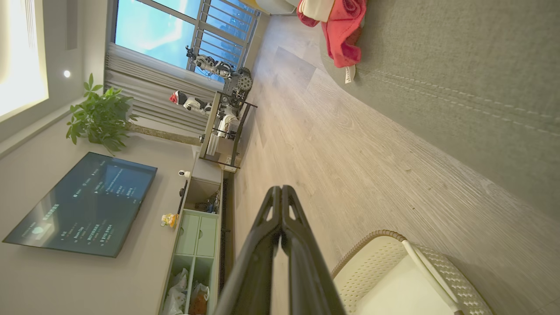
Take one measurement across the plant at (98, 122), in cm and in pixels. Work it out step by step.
Physical size ≈ 89.4 cm
Edge pixels: (89, 142), (117, 88)
Apparent size = sqrt((117 - 89)^2 + (142 - 88)^2) = 61 px
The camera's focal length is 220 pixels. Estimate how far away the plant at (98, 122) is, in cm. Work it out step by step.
Depth = focal length * physical size / apparent size = 220 * 89.4 / 61 = 322.4 cm
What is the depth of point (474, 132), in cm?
15.9
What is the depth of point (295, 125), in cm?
133.6
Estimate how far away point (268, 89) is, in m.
2.20
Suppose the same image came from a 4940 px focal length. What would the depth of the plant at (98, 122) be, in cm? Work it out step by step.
Depth = focal length * physical size / apparent size = 4940 * 89.4 / 61 = 7239.9 cm
